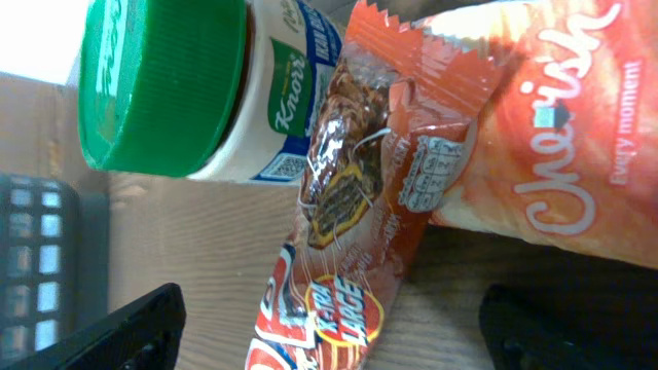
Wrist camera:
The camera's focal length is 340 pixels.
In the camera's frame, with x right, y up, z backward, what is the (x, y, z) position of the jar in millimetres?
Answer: -29, 26, -76
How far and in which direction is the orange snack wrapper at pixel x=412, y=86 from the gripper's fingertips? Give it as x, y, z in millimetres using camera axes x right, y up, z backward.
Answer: 19, 56, 20
